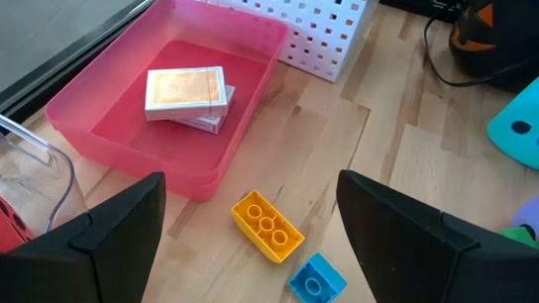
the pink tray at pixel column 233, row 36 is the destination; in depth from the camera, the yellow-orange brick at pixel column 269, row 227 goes farther
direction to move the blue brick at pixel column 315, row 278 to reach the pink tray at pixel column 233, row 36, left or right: left
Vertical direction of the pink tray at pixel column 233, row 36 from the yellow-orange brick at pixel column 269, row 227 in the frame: up
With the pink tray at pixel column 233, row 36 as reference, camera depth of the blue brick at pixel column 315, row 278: closer.
